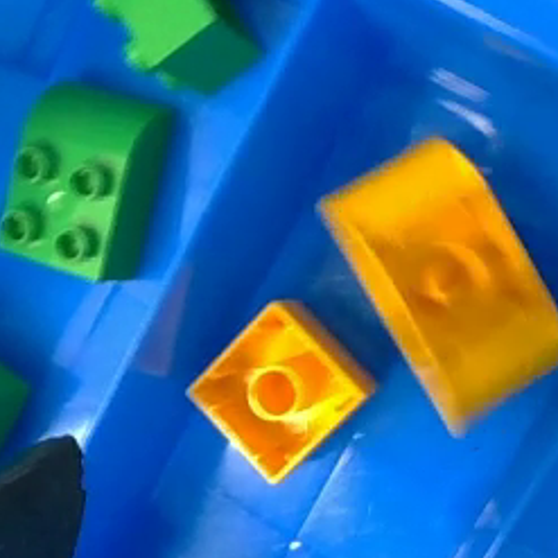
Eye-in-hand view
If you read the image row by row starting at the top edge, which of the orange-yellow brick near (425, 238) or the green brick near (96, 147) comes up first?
The green brick.
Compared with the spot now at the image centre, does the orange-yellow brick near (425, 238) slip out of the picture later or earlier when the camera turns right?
Later.
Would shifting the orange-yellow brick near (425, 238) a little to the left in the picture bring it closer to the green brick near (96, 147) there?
Yes.
